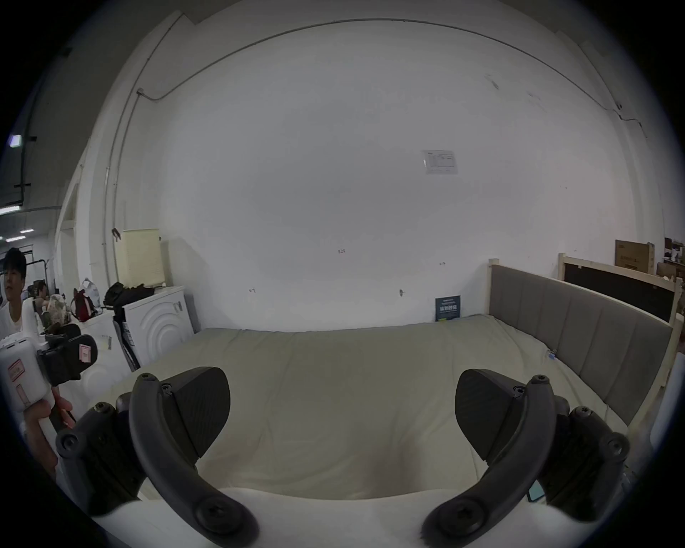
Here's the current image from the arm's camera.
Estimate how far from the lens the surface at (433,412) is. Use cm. Roughly 47.0 centimeters.
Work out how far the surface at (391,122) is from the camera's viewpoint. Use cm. Roughly 102.4 centimeters.
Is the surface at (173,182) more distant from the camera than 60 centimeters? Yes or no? Yes.
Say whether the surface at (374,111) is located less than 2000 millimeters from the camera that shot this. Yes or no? Yes.
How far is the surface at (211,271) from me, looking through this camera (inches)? Roughly 51.9 inches.
